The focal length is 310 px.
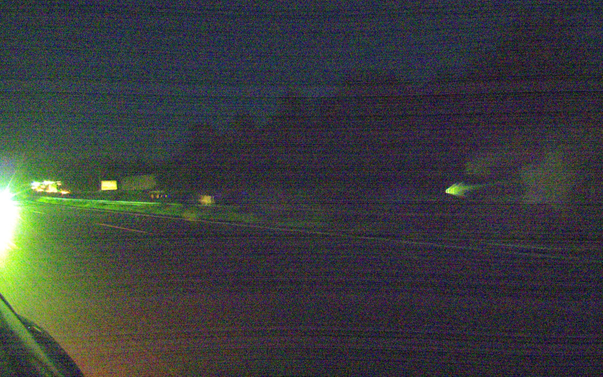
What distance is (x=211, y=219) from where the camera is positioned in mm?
18141

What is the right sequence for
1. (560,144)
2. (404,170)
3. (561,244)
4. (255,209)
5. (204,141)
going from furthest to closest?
(204,141)
(404,170)
(560,144)
(255,209)
(561,244)

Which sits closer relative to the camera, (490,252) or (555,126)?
(490,252)

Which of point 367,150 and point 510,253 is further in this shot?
point 367,150

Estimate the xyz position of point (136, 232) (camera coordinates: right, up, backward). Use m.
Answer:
(-6.14, -1.66, -12.01)

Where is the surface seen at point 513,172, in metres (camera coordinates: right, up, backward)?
(19.38, 1.32, -27.97)

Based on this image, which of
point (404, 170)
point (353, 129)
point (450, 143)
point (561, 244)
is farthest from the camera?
point (353, 129)

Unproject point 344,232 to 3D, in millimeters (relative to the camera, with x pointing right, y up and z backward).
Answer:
(1673, -1555, -11116)

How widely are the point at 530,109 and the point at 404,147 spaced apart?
11.6 meters

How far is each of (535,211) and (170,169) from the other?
72.7 m

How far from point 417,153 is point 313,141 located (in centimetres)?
1475

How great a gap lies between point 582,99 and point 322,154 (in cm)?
2578

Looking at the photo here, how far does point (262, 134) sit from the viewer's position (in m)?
53.8

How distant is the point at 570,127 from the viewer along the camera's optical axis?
2561 cm

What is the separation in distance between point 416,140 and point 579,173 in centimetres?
1321

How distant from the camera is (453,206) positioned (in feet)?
35.4

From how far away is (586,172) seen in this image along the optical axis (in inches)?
1000

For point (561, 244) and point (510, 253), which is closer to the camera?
point (510, 253)

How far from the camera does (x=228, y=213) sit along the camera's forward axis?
17.8 metres

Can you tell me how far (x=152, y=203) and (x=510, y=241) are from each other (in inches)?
972

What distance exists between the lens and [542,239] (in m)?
8.30

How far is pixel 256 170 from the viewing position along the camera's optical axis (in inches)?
1988

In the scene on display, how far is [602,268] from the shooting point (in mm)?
5770
